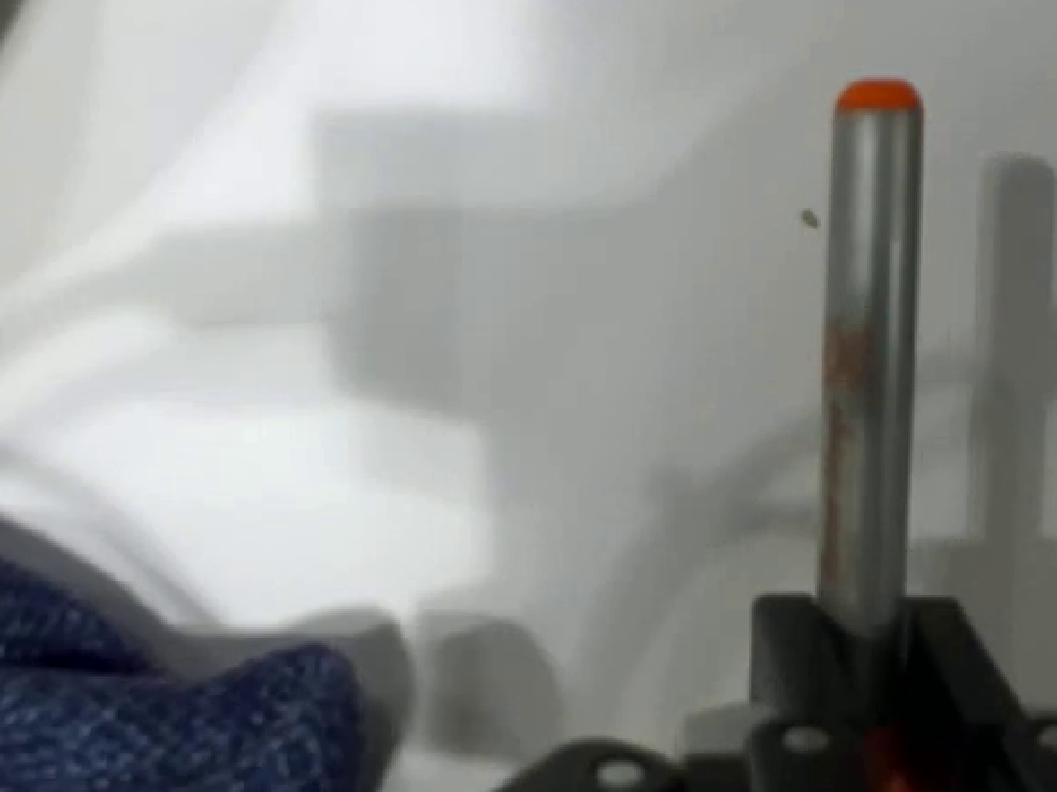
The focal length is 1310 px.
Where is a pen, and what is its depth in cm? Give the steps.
Pixel: (867, 361)
Endpoints: (858, 634), (879, 81)
Size in pixels = √((879 - 858)² + (634 - 81)²) = 553 px
Real size ≈ 6.4 cm
Depth = focal length × real size / size in pixels = 1310 × 6.4 / 553 = 15.2 cm
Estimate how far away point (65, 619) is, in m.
0.21
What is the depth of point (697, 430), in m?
0.23
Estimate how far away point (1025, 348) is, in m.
0.23
